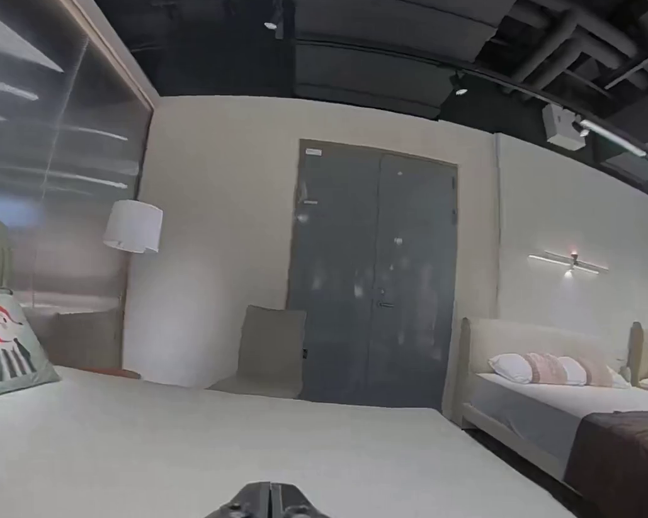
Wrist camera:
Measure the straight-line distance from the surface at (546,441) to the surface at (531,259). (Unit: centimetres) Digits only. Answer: 196.2
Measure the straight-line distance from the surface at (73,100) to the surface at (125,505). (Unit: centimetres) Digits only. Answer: 236.3
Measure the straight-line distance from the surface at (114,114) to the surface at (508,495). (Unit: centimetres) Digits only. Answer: 312.4
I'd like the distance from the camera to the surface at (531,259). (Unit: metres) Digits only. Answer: 3.113
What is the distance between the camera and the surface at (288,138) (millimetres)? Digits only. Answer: 3068
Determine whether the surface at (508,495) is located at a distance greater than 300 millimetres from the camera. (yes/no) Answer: yes
